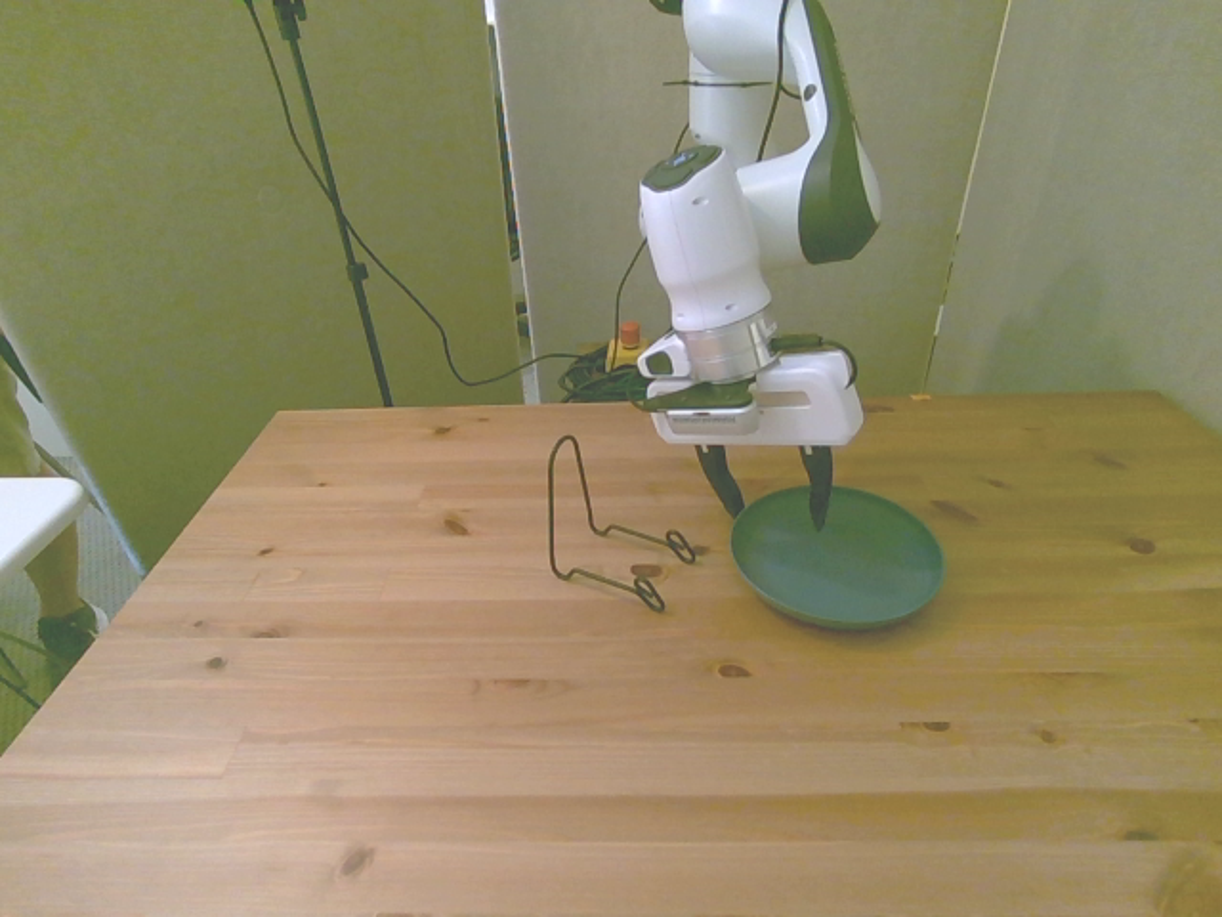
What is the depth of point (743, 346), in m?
0.617
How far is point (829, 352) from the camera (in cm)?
60.6
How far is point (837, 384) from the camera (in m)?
0.607
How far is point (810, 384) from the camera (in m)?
0.614
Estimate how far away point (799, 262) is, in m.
0.656
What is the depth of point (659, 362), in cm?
67.4
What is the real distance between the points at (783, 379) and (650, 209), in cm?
17.6
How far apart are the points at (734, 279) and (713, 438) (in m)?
0.164
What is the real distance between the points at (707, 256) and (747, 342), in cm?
7.9
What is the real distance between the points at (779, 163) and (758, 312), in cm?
13.2
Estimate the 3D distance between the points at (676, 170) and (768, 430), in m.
0.232
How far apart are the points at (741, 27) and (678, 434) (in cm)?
37.7
